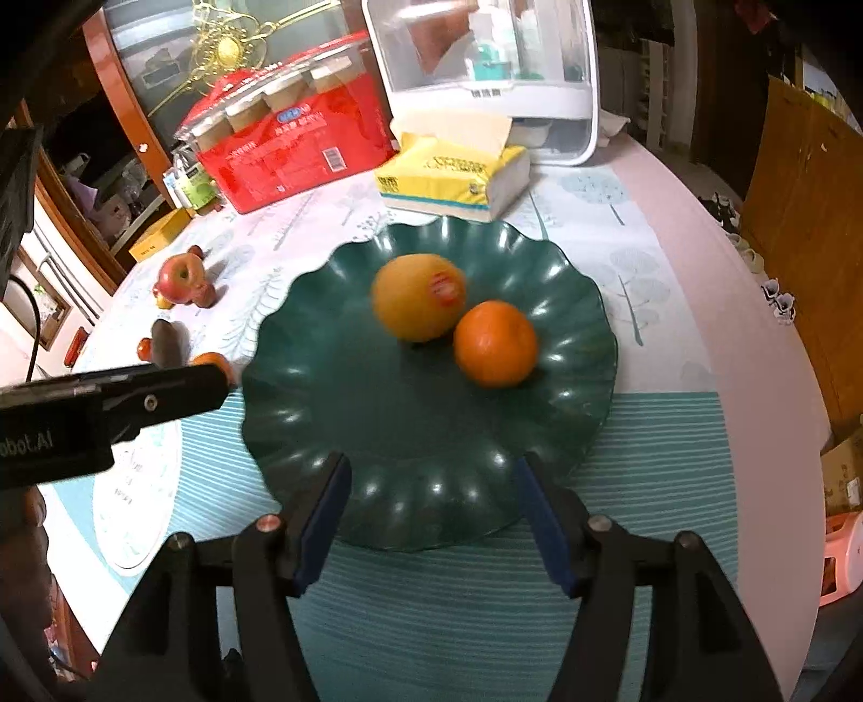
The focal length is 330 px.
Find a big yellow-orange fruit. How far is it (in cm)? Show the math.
Position in the image: (418, 297)
Endpoints: (371, 298), (466, 298)
Size in the image = 466 - 371 = 95 px
Physical size ≈ 5.6 cm
Distance = focal length · physical size / size in the image = 330 · 5.6 / 95 = 19.5 cm
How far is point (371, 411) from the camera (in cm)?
19.5
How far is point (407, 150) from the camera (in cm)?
27.4
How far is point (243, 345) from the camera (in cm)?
26.6
